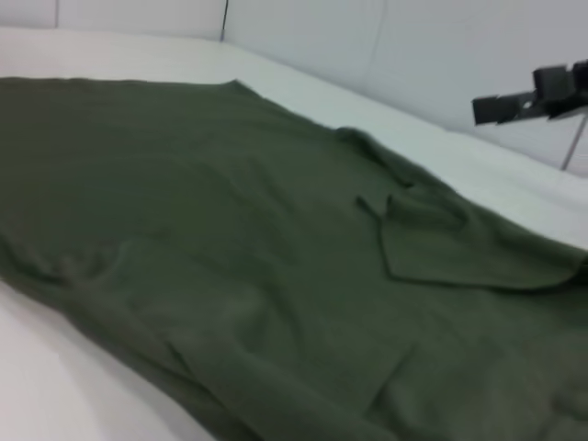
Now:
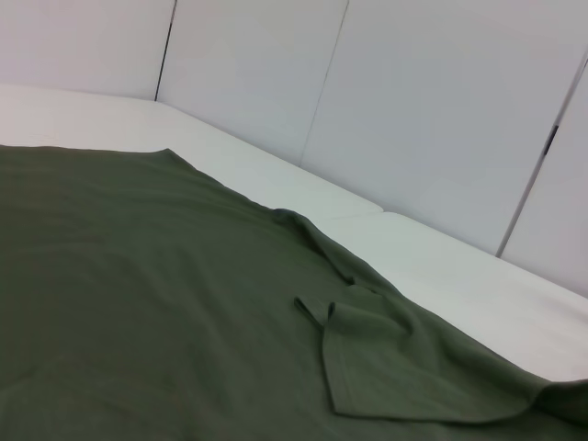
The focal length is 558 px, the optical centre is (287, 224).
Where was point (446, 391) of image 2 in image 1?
[495, 267]
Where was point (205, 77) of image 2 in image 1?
[267, 13]
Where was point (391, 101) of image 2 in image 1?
[453, 19]
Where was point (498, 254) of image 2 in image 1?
[563, 167]
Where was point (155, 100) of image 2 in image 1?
[221, 40]
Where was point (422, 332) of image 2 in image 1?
[475, 222]
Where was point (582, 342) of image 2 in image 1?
out of view
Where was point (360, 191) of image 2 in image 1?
[422, 114]
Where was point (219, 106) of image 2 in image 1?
[281, 40]
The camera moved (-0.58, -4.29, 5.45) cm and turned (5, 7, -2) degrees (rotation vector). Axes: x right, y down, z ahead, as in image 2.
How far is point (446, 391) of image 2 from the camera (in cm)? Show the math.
In image 1: (495, 267)
Lens distortion: small
With the camera's turn undone = (495, 267) rotated by (-5, -7, 2) degrees = (420, 320)
Disparity in y = 320 − 391 = -71 px
Pixels from centre = 320 − 224 = 96 px
Depth = (focal length × move down − pixels from centre × move ahead) ÷ disparity = (558 × (-4.29) − 96 × 5.45) ÷ (-71) = (-2393.82 − 523.2) ÷ (-71) = -2917.02 ÷ (-71) = 41.1 cm
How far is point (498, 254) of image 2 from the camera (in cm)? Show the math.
In image 1: (563, 167)
Lens distortion: small
With the camera's turn undone = (563, 167) rotated by (-5, -7, 2) degrees = (483, 226)
Disparity in y = 226 − 254 = -28 px
Pixels from centre = 226 − 224 = 2 px
Depth = (focal length × move down − pixels from centre × move ahead) ÷ disparity = (558 × (-4.29) − 2 × 5.45) ÷ (-28) = (-2393.82 − 10.9) ÷ (-28) = -2404.72 ÷ (-28) = 85.9 cm
